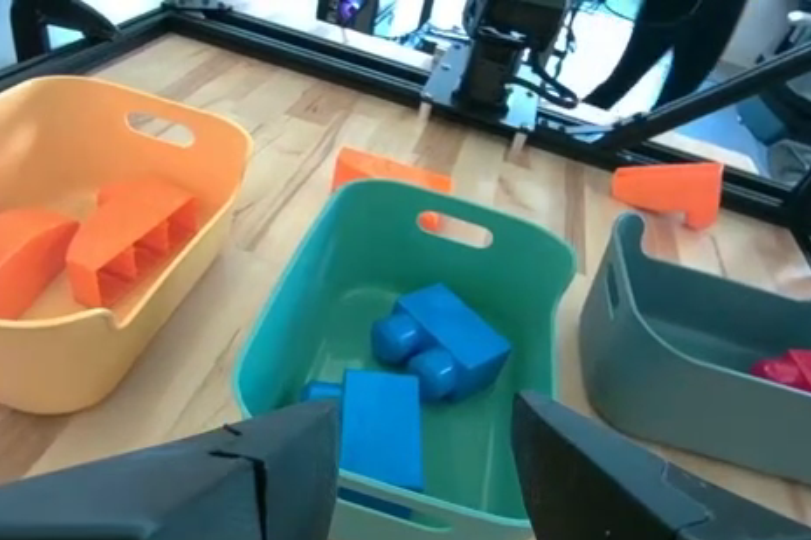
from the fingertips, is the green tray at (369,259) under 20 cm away nope
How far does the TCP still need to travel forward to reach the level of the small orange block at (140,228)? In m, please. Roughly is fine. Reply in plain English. For the fingertips to be even with the small orange block at (140,228), the arm must advance 0.24 m.
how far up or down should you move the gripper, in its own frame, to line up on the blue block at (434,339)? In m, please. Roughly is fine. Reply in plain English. For the arm to point straight at the blue block at (434,339), its up/down shift in the gripper's own frame is 0.07 m down.
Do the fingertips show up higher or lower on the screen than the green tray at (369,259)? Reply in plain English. In the photo, the fingertips appear lower than the green tray at (369,259).
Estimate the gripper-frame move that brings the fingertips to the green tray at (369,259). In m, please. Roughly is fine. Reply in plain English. In the gripper's frame, the offset from the fingertips to the green tray at (369,259) is 0.01 m to the left, 0.03 m down and 0.26 m forward.
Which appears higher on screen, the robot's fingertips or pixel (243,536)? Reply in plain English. The robot's fingertips are higher in the photo.
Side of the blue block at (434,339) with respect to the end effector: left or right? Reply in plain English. Relative to my fingers, the blue block at (434,339) is on my right.
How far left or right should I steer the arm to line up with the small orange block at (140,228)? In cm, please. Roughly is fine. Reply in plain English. Measured sideways from the fingers, the position of the small orange block at (140,228) is 15 cm to the left.
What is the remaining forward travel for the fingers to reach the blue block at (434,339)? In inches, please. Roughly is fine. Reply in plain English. For the fingertips to be even with the blue block at (434,339), the arm must advance 8 in.
